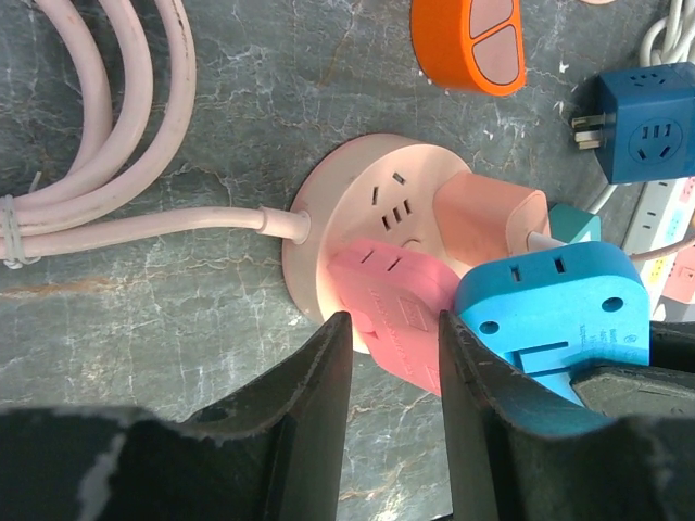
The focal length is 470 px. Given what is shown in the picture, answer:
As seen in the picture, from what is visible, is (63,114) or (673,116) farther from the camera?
(673,116)

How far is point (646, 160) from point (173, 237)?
27.8cm

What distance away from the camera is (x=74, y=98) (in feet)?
0.484

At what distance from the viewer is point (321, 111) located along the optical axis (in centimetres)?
19.6

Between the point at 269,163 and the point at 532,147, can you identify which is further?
the point at 532,147

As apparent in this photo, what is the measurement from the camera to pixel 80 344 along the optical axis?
0.568 feet

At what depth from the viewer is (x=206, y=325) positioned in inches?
7.83

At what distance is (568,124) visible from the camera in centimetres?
30.7

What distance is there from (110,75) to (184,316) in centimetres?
8.9

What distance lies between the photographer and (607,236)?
1.334 ft

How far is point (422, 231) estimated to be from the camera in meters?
0.206

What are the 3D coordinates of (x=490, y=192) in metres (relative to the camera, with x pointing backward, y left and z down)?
(-0.188, -0.059, -0.028)

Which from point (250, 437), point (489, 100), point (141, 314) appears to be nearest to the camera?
point (250, 437)

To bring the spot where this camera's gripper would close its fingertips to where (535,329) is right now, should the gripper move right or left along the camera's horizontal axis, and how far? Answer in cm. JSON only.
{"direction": "right", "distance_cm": 4.2}

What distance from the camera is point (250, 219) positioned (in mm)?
174

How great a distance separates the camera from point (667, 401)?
0.454 ft

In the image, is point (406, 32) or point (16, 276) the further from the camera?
point (406, 32)

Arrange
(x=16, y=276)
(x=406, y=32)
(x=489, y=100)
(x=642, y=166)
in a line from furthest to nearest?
1. (x=642, y=166)
2. (x=489, y=100)
3. (x=406, y=32)
4. (x=16, y=276)

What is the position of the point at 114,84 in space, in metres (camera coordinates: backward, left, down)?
(-0.152, 0.071, -0.054)

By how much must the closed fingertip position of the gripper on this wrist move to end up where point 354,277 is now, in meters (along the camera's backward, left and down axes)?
(-0.027, 0.012, -0.013)

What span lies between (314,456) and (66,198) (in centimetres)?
10.3

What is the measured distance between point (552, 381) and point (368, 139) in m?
0.123

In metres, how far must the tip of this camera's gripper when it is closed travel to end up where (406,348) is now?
0.033

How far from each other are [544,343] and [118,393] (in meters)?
0.156

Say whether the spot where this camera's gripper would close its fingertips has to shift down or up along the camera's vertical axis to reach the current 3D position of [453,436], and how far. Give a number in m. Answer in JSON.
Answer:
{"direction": "down", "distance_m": 0.020}

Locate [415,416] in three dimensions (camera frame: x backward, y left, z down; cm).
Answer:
(-31.4, -4.6, 10.5)

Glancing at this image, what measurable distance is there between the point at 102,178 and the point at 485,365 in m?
0.117
